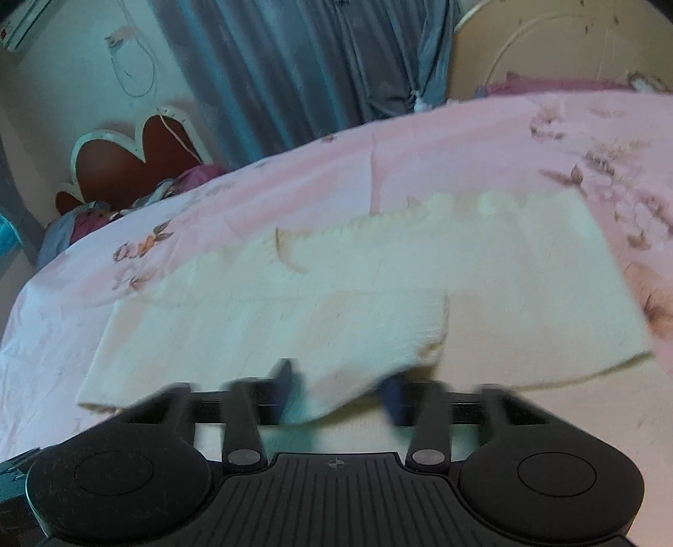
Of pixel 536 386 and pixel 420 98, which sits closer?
pixel 536 386

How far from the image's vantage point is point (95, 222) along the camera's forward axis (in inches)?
56.79

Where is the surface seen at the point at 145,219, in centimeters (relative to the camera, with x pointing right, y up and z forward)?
(-35.0, 13.3, 49.5)

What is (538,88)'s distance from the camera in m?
0.998

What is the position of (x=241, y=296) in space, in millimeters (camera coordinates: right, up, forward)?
(-79, -4, 259)

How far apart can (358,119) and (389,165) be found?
3.927 ft

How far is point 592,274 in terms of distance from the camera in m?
0.160

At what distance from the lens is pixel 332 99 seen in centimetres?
124.1

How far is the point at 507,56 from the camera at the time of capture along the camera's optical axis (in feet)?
3.346

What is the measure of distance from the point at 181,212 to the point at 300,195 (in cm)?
20.5

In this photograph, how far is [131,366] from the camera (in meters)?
0.233

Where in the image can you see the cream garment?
[337, 295]

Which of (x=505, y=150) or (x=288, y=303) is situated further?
(x=505, y=150)

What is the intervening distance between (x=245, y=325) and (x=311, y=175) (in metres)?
0.210

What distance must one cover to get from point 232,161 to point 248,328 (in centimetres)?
153.5

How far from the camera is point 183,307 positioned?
0.901 ft

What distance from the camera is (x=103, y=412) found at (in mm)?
213

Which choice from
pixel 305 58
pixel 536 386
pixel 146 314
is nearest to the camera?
pixel 536 386
